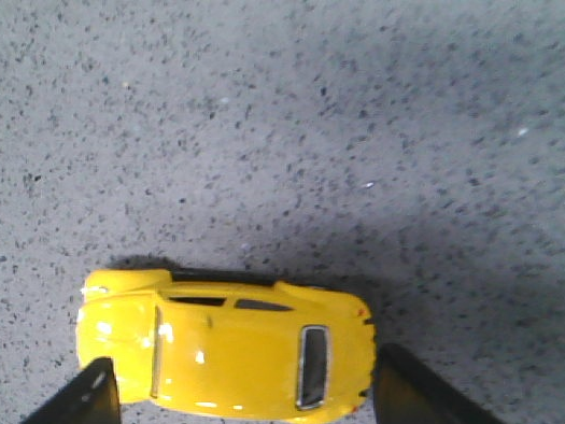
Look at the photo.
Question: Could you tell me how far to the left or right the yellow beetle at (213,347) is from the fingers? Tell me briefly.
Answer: Estimate: 1.2 cm left.

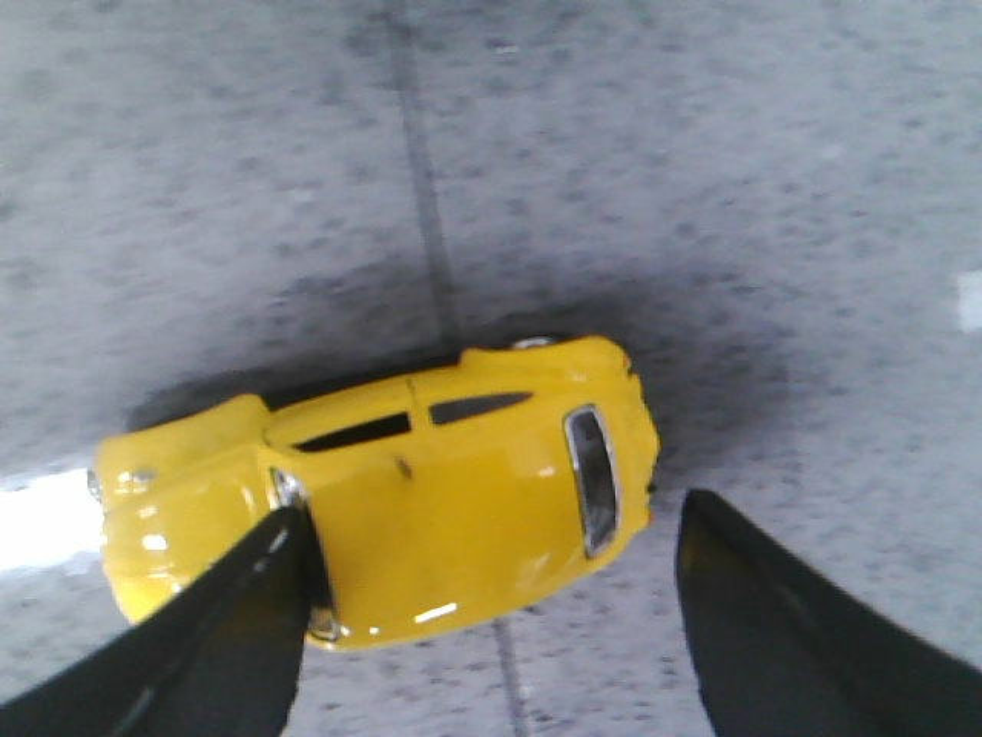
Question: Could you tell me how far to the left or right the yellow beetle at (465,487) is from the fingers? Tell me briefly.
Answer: Estimate: 0.6 cm left.

